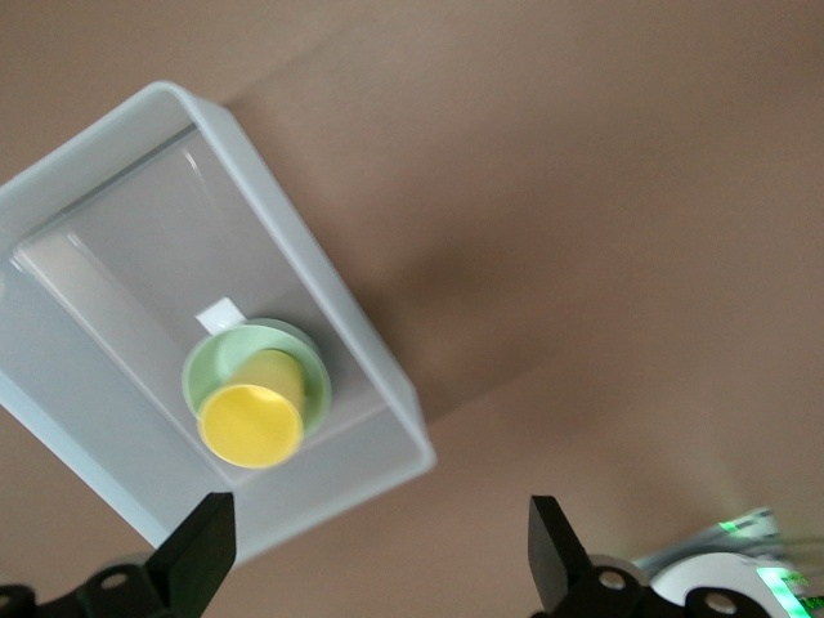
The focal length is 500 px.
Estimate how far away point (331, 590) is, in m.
0.58
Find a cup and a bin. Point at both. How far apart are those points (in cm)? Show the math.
Cup: at (254, 422), depth: about 38.5 cm
Bin: at (323, 300), depth: about 33.6 cm
Gap across the image: about 11.3 cm
Depth gap = 38.5 - 33.6 = 4.9 cm
Total distance = sqrt(gap across the image^2 + depth gap^2) = sqrt(11.3^2 + 4.9^2) = 12.3 cm
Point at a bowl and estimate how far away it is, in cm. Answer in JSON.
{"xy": [209, 365], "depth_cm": 44.8}
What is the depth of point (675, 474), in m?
0.54
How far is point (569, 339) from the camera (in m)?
0.47
